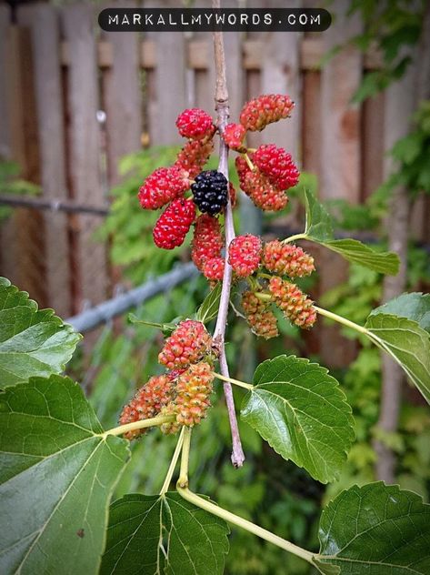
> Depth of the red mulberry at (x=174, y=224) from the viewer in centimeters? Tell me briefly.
About 32.0 centimetres from the camera.
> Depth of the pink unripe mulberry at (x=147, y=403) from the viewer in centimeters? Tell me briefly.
About 29.0 centimetres from the camera.
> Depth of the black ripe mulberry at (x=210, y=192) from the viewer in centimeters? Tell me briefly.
About 30.4 centimetres from the camera.
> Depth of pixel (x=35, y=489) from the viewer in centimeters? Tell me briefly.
About 26.4 centimetres from the camera.
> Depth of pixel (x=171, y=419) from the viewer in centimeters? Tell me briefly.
About 28.0 centimetres from the camera.
